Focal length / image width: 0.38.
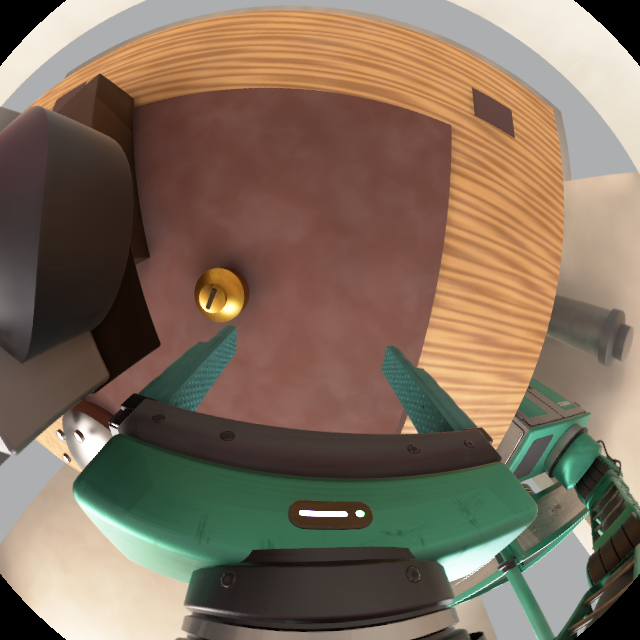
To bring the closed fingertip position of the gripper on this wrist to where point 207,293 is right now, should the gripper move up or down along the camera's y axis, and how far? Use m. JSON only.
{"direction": "up", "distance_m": 0.050}

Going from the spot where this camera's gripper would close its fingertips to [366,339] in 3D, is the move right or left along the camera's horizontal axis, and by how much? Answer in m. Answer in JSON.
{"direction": "right", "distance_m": 0.061}

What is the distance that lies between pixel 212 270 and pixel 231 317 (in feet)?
0.169

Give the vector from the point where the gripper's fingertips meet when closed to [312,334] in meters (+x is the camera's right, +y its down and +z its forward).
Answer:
(-0.001, -0.009, 0.071)

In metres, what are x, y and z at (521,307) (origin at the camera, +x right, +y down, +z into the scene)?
(0.303, -0.019, 0.283)

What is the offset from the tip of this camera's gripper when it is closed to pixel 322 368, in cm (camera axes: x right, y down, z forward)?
(1.0, 3.2, 8.2)

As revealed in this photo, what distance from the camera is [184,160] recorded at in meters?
0.218

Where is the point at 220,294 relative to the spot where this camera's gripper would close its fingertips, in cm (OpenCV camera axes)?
(-8.6, -4.9, 1.0)

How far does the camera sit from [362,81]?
0.201m

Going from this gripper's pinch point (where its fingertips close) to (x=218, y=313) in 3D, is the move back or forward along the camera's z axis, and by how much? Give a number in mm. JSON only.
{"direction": "forward", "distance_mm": 23}

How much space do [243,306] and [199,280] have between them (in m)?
0.054

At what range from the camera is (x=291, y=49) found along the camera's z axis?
0.597 feet

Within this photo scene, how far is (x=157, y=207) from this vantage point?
0.756 feet

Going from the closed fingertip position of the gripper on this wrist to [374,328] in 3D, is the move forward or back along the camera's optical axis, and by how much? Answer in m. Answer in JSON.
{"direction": "forward", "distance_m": 0.071}

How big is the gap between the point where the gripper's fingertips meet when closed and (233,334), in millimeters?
66

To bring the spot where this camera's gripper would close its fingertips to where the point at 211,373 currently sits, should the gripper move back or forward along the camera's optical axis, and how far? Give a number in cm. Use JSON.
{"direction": "back", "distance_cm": 6.5}

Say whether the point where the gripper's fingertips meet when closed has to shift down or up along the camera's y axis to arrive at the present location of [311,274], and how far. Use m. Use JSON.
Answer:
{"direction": "up", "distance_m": 0.074}

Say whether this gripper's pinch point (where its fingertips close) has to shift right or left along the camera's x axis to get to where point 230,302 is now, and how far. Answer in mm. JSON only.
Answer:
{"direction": "left", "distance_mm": 79}

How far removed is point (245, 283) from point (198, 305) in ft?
0.179

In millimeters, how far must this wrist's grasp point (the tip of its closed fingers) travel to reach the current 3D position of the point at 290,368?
91
